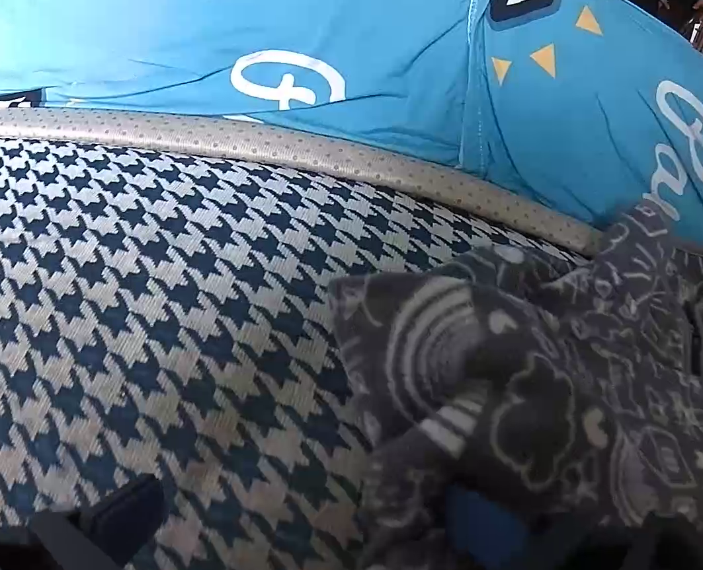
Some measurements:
Query: Assess if the blue-and-white houndstooth cover at (32, 305) is at a larger distance from the camera than the garment at (561, 386).
Result: Yes
Query: Estimate the camera's range to the bright blue printed quilt at (230, 28). Use cm. Leave out the unit.
Result: 28.6
Query: If you measured straight from the bright blue printed quilt at (230, 28) to the garment at (561, 386) with a ruler, what would you get in cm? Leave out the unit.
Result: 28.4
Query: Check which of the spot at (440, 325) and the spot at (682, 292) is farther from the camera.
Result: spot at (682, 292)
Query: Depth to the spot at (270, 170), please. Use cm. Leave out the unit.
Result: 29.2
Query: How far is the spot at (246, 508) from where the picture was taken in cm? Leave out the unit.
Result: 15.1
Query: Distance between the blue-and-white houndstooth cover at (32, 305) and the spot at (270, 170) please
Use cm. Leave out the unit.
Result: 15.9
